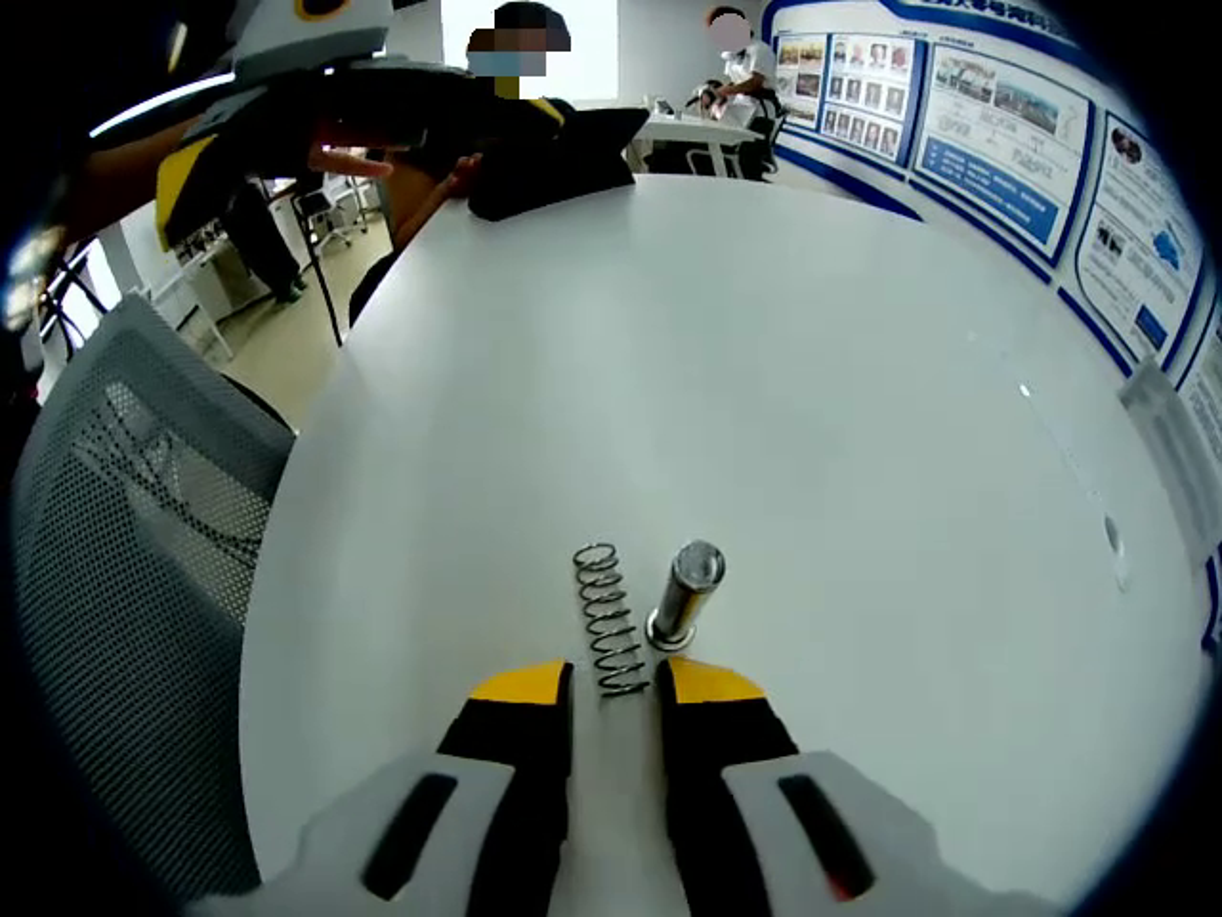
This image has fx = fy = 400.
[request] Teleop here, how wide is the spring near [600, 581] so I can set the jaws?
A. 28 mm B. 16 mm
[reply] B. 16 mm
